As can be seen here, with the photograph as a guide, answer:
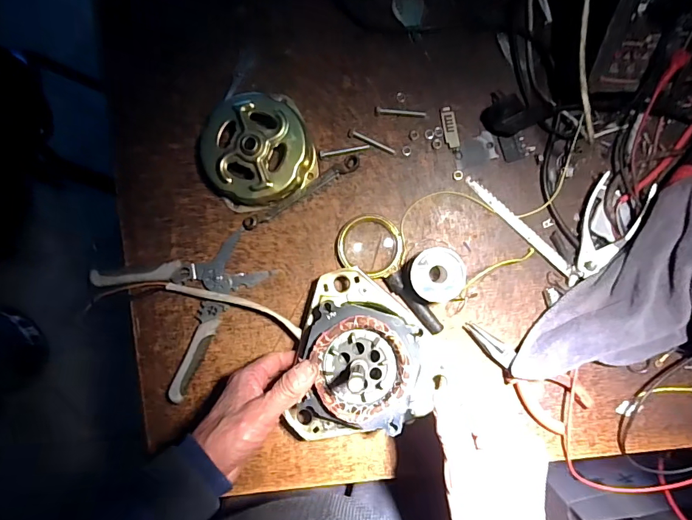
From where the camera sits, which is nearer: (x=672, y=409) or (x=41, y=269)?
(x=672, y=409)

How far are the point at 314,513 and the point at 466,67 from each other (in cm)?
45.9

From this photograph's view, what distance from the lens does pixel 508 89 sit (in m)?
0.450

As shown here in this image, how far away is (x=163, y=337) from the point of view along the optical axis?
47.5cm

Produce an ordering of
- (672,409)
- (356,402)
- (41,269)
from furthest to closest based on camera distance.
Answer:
(41,269)
(672,409)
(356,402)

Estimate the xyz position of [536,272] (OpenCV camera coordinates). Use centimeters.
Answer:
(20.3, 1.3, 45.1)

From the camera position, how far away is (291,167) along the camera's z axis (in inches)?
17.34

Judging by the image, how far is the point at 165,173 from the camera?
1.575 feet

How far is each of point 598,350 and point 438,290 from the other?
17.0 centimetres

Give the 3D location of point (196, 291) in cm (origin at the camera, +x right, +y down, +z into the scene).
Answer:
(-16.0, 3.4, 45.4)

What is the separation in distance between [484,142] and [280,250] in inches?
9.85

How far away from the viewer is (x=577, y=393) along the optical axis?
0.439m

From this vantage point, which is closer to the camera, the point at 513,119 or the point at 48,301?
the point at 513,119

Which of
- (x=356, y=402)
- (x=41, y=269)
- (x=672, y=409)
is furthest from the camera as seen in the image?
(x=41, y=269)

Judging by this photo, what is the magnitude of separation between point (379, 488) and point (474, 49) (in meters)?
0.500

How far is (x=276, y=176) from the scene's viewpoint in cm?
44.0

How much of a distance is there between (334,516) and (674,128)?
50.4 cm

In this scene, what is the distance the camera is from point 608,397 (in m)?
0.445

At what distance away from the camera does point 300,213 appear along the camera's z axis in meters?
0.469

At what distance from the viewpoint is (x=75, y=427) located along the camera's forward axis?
1505 millimetres

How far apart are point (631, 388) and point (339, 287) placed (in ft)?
1.067

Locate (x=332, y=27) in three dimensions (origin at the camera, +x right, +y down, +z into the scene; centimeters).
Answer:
(-1.4, -25.7, 46.8)
